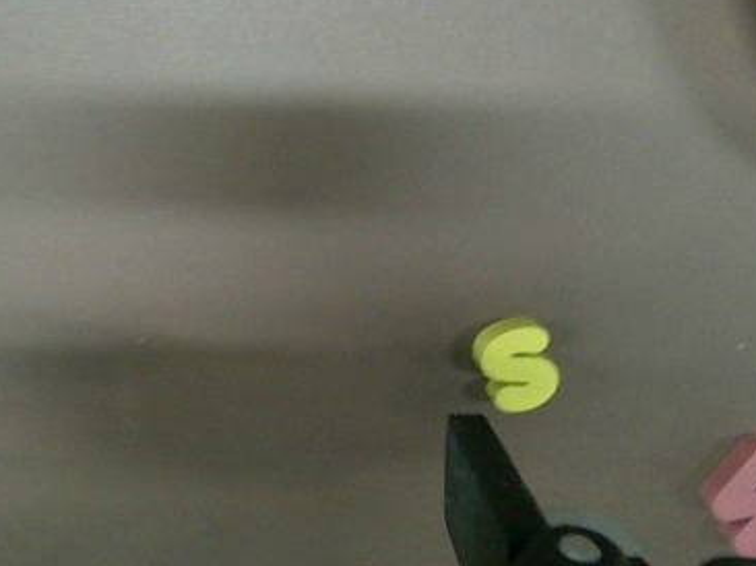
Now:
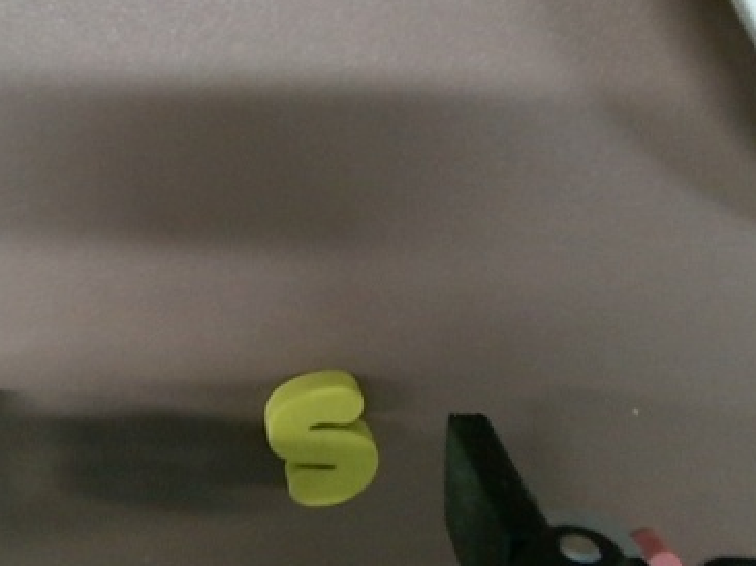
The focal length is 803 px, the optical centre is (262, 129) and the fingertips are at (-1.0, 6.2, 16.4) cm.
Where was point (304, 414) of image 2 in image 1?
[508, 345]
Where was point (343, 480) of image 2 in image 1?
[533, 393]
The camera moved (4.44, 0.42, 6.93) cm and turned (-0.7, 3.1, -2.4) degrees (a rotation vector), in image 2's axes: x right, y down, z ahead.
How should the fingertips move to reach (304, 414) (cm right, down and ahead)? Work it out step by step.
Match in image 1: (508, 345)
Lens distortion: small
With the camera's turn undone = (508, 345) rotated by (0.7, -3.1, 2.4) degrees = (452, 340)
Parallax in x = 452 - 304 = 148 px
Pixels from centre = 452 - 262 = 190 px
Depth = (focal length * move right - pixels from centre * move ahead) / parallax = (803 * 4.44 - 190 * 6.93) / 148 = (3565.32 - 1316.7) / 148 = 2248.62 / 148 = 15.2 cm
Right of the camera = (x - centre x) * depth / focal length = (304 - 262) * 15.2 / 803 = 0.8 cm
Down from the camera = (y - centre y) * depth / focal length = (414 - 129) * 15.2 / 803 = 5.4 cm
From the fingertips = (right, down, depth) - fingertips = (0.8, 5.4, 15.2) - (-1.0, 6.2, 16.4) = (1.8, -0.8, -1.2) cm
Between the fingers? yes
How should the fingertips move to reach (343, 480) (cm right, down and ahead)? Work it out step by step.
Match in image 1: (533, 393)
Lens distortion: small
With the camera's turn undone = (533, 393) rotated by (0.7, -3.1, 2.4) degrees = (474, 388)
Parallax in x = 474 - 343 = 131 px
Pixels from centre = 474 - 262 = 212 px
Depth = (focal length * move right - pixels from centre * move ahead) / parallax = (803 * 4.44 - 212 * 6.93) / 131 = (3565.32 - 1469.16) / 131 = 2096.16 / 131 = 16.0 cm
Right of the camera = (x - centre x) * depth / focal length = (343 - 262) * 16.0 / 803 = 1.6 cm
Down from the camera = (y - centre y) * depth / focal length = (480 - 129) * 16.0 / 803 = 7.0 cm
From the fingertips = (right, down, depth) - fingertips = (1.6, 7.0, 16.0) - (-1.0, 6.2, 16.4) = (2.6, 0.8, -0.4) cm
Between the fingers? maybe
